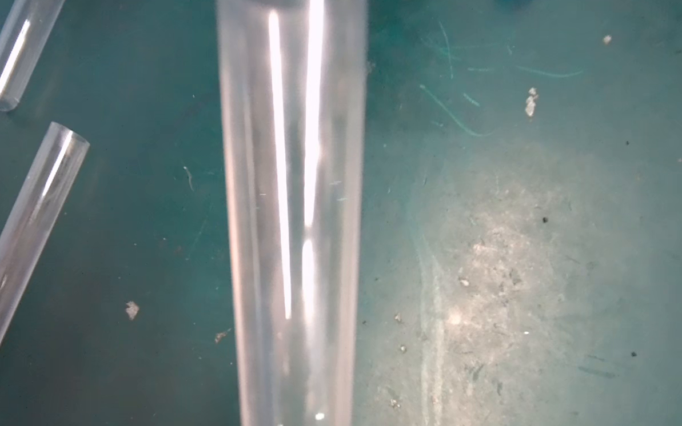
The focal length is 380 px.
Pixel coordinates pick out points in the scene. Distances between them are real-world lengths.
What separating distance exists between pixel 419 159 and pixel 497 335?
0.247ft

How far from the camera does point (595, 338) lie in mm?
166

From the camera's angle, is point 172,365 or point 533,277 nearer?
point 172,365

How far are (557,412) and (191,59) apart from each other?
0.672ft

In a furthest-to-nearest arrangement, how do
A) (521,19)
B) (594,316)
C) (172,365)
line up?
1. (521,19)
2. (594,316)
3. (172,365)

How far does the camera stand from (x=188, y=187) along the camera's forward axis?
0.159 meters

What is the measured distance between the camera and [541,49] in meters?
0.191

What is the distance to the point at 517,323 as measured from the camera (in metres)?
0.163

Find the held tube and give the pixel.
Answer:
(291, 251)

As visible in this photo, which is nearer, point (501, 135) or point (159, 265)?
point (159, 265)

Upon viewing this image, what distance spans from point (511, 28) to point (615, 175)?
0.238 ft

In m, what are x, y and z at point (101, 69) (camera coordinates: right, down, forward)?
(-0.102, -0.056, 0.165)

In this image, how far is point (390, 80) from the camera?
0.180 meters

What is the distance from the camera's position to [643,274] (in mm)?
174

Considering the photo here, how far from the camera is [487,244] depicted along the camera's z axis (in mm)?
169

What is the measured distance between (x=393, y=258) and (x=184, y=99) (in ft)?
0.354

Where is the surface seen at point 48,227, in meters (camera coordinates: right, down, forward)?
(-0.121, 0.005, 0.147)

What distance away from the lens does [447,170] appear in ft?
0.571
